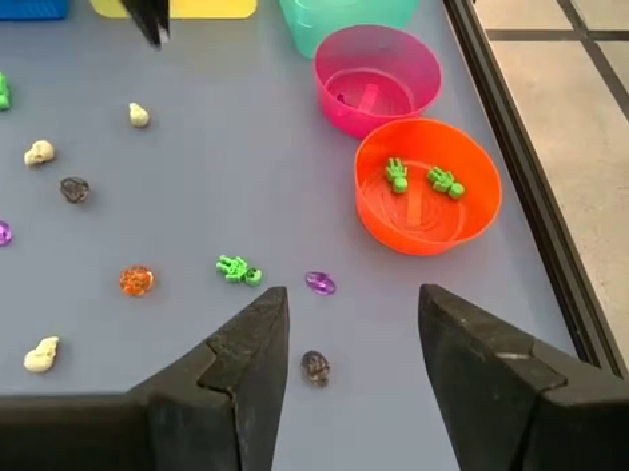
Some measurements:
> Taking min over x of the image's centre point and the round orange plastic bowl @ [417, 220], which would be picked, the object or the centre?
the centre
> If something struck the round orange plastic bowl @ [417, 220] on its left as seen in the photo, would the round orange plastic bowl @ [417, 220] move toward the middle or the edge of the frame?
the edge
